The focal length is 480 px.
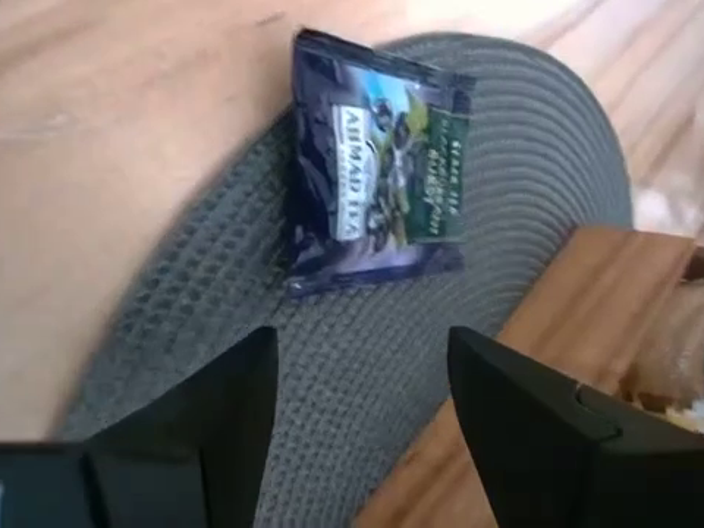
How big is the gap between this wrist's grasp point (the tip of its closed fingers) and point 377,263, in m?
0.035

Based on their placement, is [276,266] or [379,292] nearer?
[276,266]

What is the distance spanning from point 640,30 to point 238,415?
0.290m

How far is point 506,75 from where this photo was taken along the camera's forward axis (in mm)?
177

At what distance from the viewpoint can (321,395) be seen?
0.143m

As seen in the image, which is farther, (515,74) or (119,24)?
(515,74)

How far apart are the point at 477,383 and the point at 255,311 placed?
5.7 centimetres

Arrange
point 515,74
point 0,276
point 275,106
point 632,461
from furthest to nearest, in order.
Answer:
point 515,74 > point 275,106 > point 0,276 > point 632,461

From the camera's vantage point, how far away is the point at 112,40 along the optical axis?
3.39 inches

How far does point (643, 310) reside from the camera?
198 mm

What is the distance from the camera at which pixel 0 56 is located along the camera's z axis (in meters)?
0.075

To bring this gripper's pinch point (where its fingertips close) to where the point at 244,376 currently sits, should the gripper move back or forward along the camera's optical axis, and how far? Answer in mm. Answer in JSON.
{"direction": "back", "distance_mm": 33}

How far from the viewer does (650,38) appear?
0.270 m

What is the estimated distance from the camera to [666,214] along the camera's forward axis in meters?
0.364

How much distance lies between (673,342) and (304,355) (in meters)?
0.142

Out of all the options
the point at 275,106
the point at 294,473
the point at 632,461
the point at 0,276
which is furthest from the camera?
the point at 294,473

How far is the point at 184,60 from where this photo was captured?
3.79 inches

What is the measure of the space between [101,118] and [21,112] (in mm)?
13

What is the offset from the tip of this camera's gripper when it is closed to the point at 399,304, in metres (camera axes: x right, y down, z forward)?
(0.013, -0.007, 0.051)

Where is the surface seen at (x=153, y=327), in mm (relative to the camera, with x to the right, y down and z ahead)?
(-43, 14, 101)

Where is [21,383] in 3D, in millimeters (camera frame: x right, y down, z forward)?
(-63, 23, 86)

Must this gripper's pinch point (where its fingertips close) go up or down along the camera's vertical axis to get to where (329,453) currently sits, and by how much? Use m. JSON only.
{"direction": "down", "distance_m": 0.041}

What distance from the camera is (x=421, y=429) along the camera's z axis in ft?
0.611

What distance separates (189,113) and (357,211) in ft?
0.153

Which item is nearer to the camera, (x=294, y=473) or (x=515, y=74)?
(x=294, y=473)

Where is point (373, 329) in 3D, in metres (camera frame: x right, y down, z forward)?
(0.007, 0.021, 0.153)

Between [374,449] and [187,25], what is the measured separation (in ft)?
0.465
